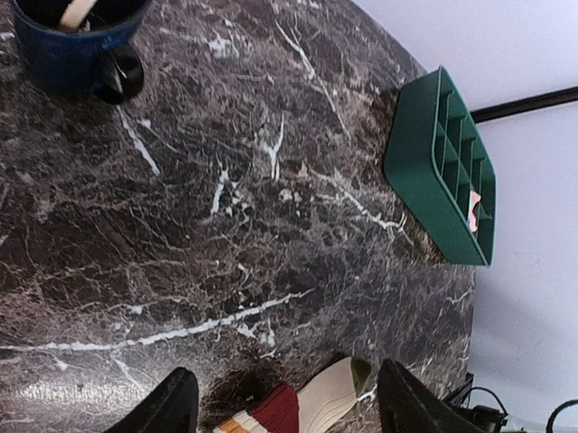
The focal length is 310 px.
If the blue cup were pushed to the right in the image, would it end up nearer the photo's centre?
yes
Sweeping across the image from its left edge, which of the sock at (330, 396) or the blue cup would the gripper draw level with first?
the blue cup
